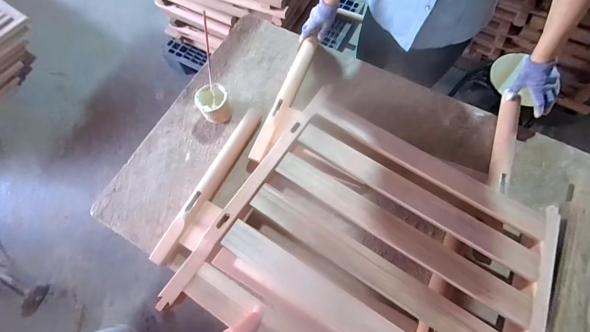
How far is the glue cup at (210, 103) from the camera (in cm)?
72.1
